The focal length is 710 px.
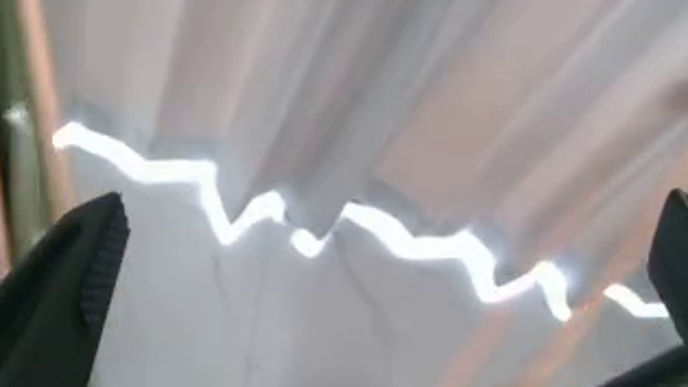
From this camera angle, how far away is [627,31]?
105.8 cm

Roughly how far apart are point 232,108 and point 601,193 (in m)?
0.704

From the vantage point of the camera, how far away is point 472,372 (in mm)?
1394

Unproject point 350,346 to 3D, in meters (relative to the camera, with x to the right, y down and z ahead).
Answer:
(0.012, 0.286, 1.310)

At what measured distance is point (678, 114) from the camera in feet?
3.819

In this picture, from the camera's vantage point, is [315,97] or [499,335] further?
[499,335]

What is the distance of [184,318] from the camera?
121.0cm

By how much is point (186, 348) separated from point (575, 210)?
788 mm

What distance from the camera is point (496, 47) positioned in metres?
1.102

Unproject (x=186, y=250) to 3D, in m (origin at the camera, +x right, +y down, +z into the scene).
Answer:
(-0.287, 0.104, 1.282)

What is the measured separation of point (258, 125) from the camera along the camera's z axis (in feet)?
3.863

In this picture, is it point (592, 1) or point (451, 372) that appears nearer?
point (592, 1)

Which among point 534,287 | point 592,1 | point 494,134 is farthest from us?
point 534,287

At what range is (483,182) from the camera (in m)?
1.379

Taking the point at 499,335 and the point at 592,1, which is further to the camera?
the point at 499,335

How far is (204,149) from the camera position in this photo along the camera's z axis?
1330 mm

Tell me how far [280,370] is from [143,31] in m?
0.610

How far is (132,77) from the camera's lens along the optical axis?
1.215 m

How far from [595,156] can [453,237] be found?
14.52 inches

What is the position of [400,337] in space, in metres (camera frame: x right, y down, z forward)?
(0.110, 0.281, 1.367)

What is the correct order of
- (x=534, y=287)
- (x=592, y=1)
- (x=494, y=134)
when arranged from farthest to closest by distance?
(x=534, y=287), (x=494, y=134), (x=592, y=1)

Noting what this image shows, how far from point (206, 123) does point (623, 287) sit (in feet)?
3.412

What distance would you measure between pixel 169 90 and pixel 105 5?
6.74 inches
